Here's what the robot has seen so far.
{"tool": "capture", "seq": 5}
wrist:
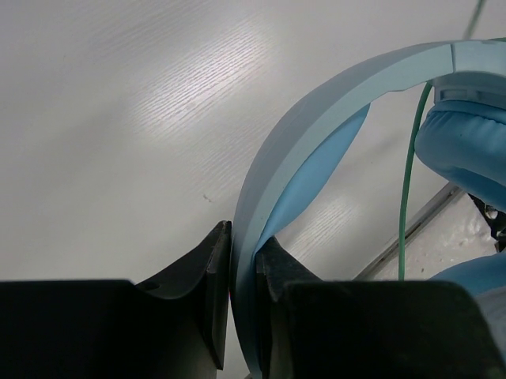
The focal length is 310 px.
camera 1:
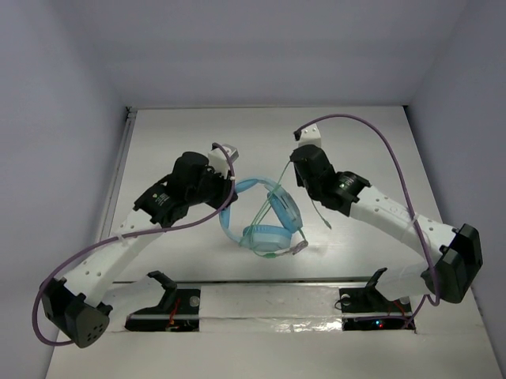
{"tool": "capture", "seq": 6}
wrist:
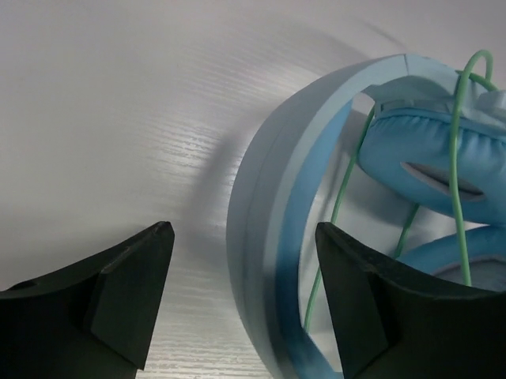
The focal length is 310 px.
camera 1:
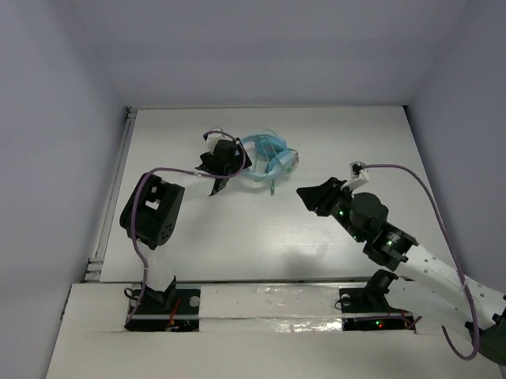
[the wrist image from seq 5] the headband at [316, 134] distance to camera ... 9.7 cm
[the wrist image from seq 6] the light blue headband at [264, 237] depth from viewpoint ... 10.6 cm
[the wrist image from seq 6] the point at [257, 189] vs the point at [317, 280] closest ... the point at [257, 189]
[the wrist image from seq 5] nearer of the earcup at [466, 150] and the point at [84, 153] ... the earcup at [466, 150]
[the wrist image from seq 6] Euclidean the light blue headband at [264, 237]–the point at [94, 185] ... 10.0 cm
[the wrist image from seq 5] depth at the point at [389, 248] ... 39.6 cm
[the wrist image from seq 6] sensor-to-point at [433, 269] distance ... 18.5 cm
